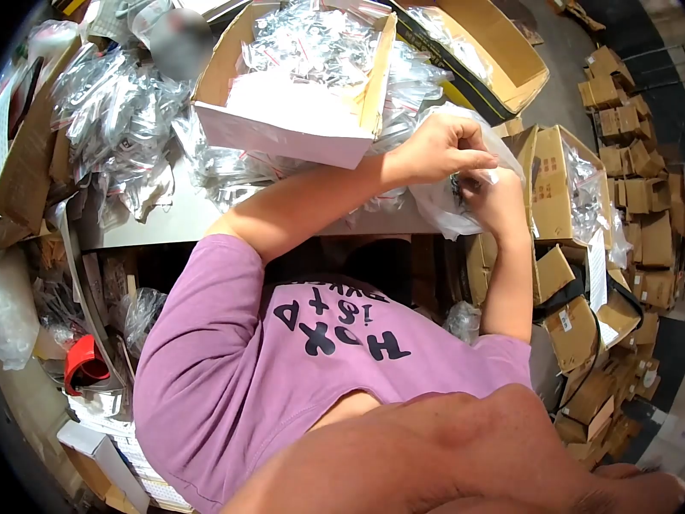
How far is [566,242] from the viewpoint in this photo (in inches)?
14.52

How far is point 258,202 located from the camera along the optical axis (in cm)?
26.7

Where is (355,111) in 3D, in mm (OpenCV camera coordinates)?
(11, -153, 247)

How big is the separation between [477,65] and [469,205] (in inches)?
12.43

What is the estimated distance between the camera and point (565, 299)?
0.340 metres

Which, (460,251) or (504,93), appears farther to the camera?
(460,251)

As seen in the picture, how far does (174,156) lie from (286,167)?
0.654 ft

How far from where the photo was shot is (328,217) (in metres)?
0.290

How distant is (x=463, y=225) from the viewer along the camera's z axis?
1.058ft

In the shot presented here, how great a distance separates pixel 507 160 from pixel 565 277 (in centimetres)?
26.1

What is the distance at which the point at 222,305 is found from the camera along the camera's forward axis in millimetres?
211

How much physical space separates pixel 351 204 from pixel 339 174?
0.037 meters

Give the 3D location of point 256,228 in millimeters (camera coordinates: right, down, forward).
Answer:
(-91, -30, 267)

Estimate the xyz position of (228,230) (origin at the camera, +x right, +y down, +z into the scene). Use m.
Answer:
(-0.124, -0.028, 0.266)

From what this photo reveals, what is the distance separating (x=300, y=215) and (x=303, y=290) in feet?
0.302

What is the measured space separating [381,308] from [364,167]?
176 millimetres

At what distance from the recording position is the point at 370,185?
0.884ft

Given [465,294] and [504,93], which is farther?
[465,294]

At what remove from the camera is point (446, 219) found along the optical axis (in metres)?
0.316

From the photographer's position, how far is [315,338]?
26.4 cm
